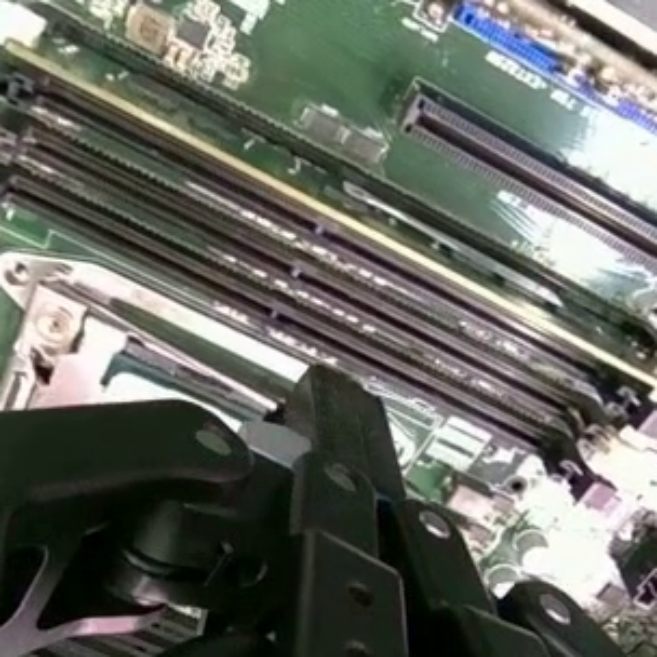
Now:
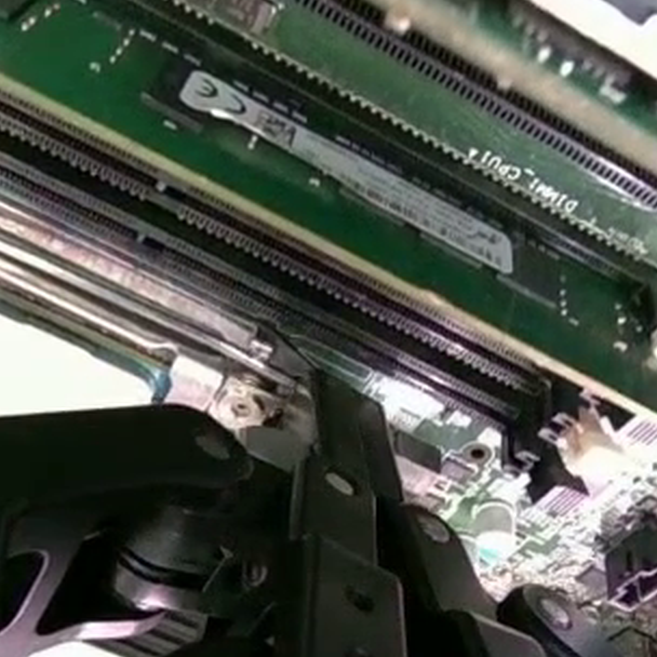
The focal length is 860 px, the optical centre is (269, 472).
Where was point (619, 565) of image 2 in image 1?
[634, 573]
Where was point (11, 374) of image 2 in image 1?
hidden
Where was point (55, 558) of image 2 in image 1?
on the gripper
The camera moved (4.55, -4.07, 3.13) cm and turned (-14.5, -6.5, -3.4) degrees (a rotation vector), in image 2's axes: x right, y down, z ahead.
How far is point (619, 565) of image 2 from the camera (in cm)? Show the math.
Same point in image 1: (634, 573)
Lens distortion: small
With the camera's turn undone = (634, 573) rotated by (14.5, 6.5, 3.4) degrees = (755, 379)
Disparity in y = 379 - 565 = -186 px
Pixels from centre = 379 - 472 = -93 px
Depth = (focal length · move down - pixels from centre · move ahead) / disparity = (860 · (-4.07) - (-93) · 3.13) / (-186) = (-3500.2 - (-291.09)) / (-186) = -3209.11 / (-186) = 17.3 cm
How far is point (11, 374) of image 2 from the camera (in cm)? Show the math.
Same point in image 1: hidden, so can't triangulate
Estimated depth ≈ 16.3 cm
